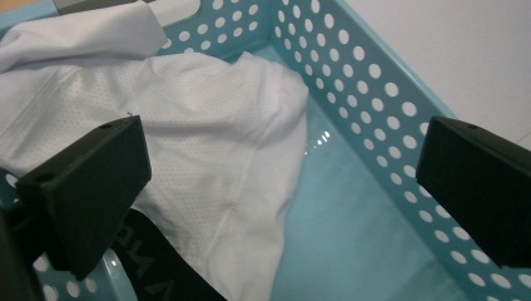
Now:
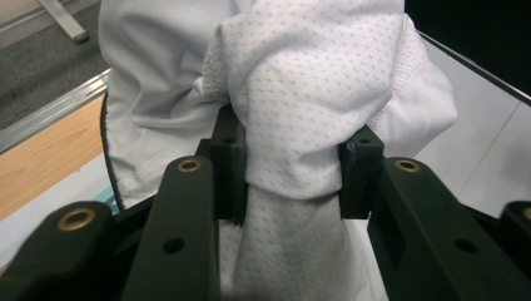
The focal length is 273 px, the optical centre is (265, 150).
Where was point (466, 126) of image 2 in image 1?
out of view
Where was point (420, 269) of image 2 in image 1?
on the gripper
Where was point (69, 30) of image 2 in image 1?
out of view
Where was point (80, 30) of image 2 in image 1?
out of view
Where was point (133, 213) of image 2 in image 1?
on the gripper
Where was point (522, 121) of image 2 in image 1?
out of view
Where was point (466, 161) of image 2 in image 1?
out of view
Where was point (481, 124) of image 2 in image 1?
out of view
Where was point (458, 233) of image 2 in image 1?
on the gripper
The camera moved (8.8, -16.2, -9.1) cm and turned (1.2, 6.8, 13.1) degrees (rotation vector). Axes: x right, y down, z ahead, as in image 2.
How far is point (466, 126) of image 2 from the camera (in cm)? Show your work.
Match in image 1: out of view, so can't triangulate
Depth ≈ 44.5 cm
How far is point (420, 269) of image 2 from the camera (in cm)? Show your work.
Match in image 1: it moves with the camera, so can't triangulate
Depth ≈ 5.8 cm
